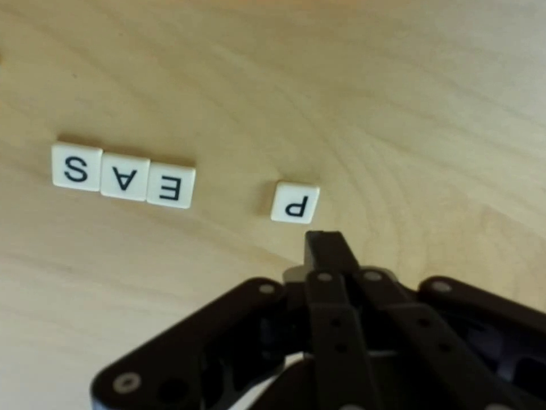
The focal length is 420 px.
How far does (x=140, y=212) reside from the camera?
18.4cm

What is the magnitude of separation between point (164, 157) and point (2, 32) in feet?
0.23

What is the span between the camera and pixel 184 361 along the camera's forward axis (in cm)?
9.0

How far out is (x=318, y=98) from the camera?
0.540 ft

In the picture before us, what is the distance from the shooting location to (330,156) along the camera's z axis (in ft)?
0.59

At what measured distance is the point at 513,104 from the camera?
174mm

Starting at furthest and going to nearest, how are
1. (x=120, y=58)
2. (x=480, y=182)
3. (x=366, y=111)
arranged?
(x=480, y=182)
(x=366, y=111)
(x=120, y=58)

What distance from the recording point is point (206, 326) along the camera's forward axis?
0.10 m

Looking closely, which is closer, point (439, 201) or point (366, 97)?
point (366, 97)

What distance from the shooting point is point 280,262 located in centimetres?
20.9

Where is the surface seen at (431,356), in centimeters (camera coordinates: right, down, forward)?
(3.3, 3.1, 8.8)

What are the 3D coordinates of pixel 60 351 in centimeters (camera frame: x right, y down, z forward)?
(-11.7, 8.0, 22.3)

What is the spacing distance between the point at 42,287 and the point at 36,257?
0.02 metres

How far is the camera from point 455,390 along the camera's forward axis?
77 millimetres

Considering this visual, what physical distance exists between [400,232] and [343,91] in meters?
0.08

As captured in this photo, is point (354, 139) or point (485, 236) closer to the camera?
point (354, 139)

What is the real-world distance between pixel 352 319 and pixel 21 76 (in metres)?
0.14
